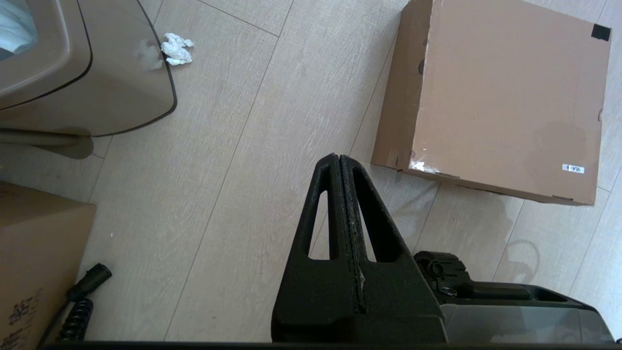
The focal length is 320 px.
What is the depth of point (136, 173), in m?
0.57
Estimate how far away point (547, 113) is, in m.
0.51
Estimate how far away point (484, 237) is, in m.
0.68
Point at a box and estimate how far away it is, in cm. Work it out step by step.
Position in the image: (489, 128)
Opposite edges: (390, 72), (600, 115)
Span in pixels = √((600 − 390)² + (115 − 72)²) = 214 px
True span ≈ 35.9 cm
Depth = focal length × true span / span in pixels = 320 × 35.9 / 214 = 53.7 cm
